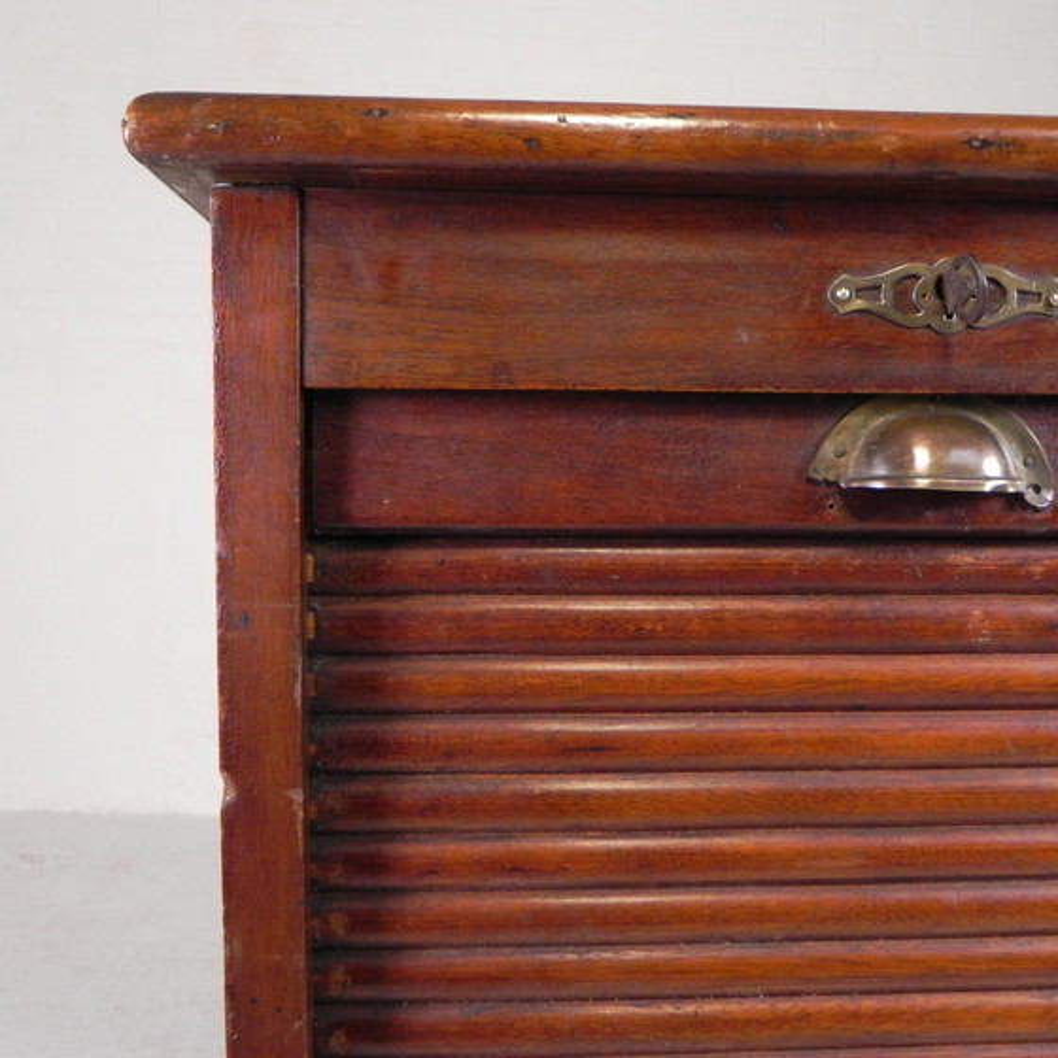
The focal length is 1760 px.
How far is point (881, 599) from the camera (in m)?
0.678
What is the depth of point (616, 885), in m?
0.680
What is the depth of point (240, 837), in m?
0.640
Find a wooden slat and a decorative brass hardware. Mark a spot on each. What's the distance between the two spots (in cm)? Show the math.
Wooden slat: at (259, 613), depth ≈ 63.3 cm
Decorative brass hardware: at (936, 448), depth ≈ 63.7 cm
Offset in the image plane ≈ 25.2 cm
Depth offset = 63.7 − 63.3 = 0.4 cm
Distance = √(offset in the image plane² + depth offset²) = √(25.2² + 0.4²) = 25.2 cm
